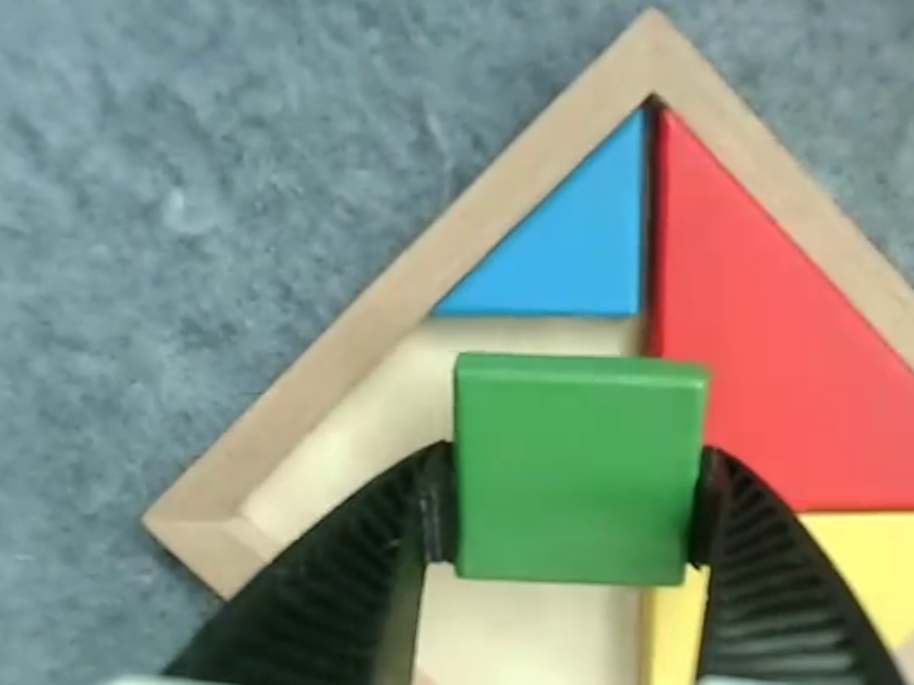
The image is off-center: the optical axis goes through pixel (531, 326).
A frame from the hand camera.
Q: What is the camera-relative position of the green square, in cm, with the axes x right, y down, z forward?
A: (0.6, 2.0, 10.8)
